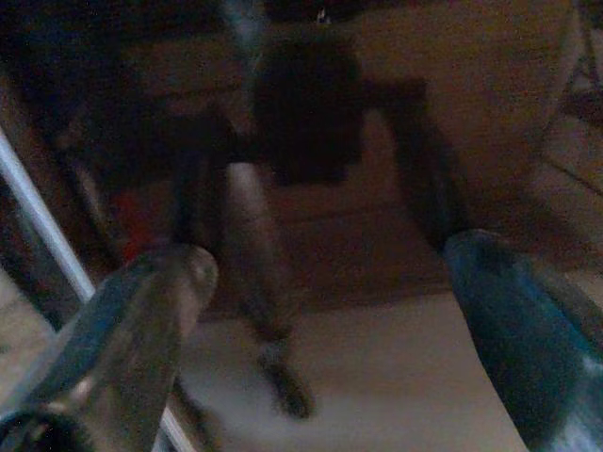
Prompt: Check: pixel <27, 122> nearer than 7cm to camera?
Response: no

